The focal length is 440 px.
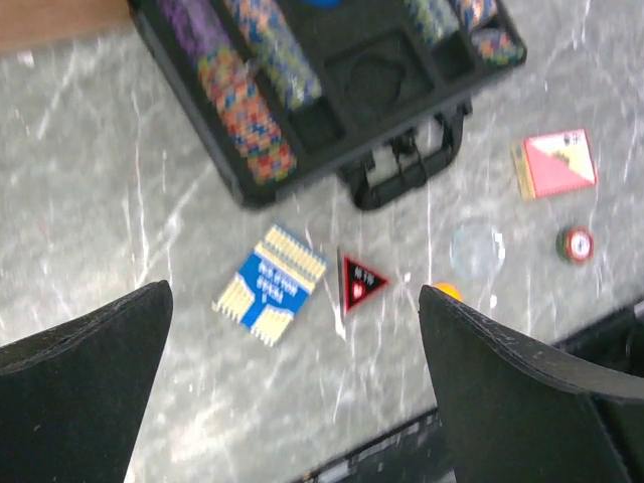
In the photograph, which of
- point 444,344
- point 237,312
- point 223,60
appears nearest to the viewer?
point 444,344

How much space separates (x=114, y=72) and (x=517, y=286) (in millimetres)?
462

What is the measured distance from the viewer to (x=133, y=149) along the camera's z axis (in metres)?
0.381

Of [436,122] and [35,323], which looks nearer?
[35,323]

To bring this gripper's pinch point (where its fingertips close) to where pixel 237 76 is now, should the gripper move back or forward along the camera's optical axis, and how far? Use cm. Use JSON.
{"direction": "forward", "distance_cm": 19.4}

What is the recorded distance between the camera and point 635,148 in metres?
0.553

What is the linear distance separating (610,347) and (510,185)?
22.4cm

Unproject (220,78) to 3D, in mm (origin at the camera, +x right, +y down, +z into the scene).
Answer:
(-79, -128, 339)

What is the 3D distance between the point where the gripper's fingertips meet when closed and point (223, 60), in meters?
0.259

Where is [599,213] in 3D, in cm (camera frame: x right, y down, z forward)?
(33.4, -3.3, 52.8)

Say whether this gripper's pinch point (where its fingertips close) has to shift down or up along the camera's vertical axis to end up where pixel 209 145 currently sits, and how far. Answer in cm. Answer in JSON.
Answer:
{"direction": "up", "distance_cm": 10.0}

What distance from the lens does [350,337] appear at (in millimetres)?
427

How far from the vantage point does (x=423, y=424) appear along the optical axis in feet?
1.452

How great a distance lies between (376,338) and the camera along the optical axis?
1.426 feet

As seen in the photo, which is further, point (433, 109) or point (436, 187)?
point (436, 187)

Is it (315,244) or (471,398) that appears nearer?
(471,398)

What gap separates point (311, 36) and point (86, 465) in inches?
14.53

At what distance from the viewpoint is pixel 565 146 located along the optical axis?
494 mm

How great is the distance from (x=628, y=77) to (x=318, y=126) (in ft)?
1.444

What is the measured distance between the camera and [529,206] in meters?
0.499

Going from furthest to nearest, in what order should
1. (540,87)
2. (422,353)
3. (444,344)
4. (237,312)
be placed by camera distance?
(540,87) → (422,353) → (237,312) → (444,344)

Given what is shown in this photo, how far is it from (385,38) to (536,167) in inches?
8.63

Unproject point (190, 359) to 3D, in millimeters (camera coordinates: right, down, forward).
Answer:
(-117, 105, 383)

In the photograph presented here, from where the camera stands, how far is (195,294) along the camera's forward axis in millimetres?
388

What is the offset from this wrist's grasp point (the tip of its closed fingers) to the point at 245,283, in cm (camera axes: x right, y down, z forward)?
(-5.8, 1.8, 23.1)

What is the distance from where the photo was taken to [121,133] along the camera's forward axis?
37.9cm

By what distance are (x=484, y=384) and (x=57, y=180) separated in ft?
1.253
